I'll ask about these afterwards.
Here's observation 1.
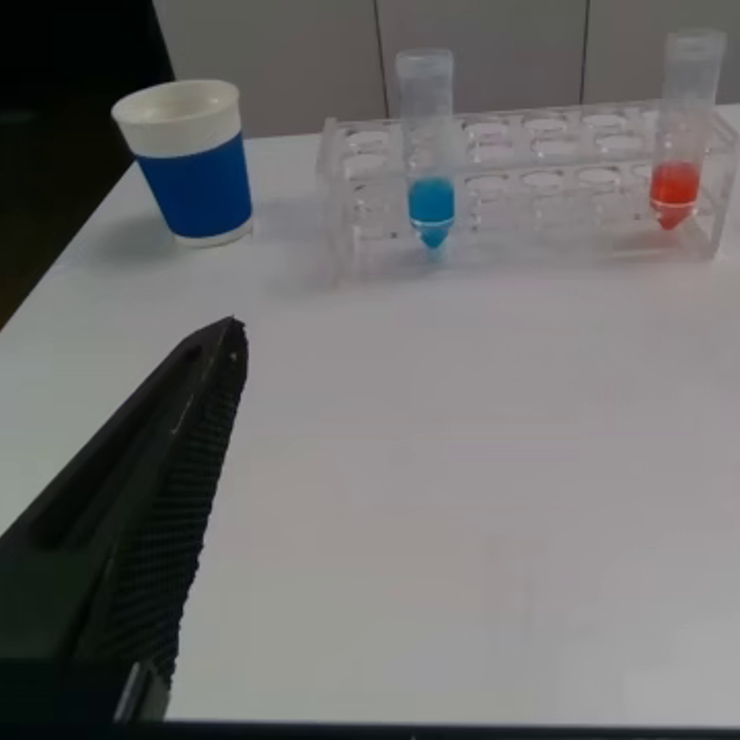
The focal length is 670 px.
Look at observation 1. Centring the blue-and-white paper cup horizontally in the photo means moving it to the right.
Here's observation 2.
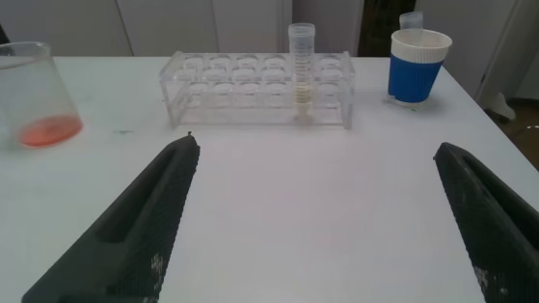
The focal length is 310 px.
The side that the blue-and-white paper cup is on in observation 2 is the right.
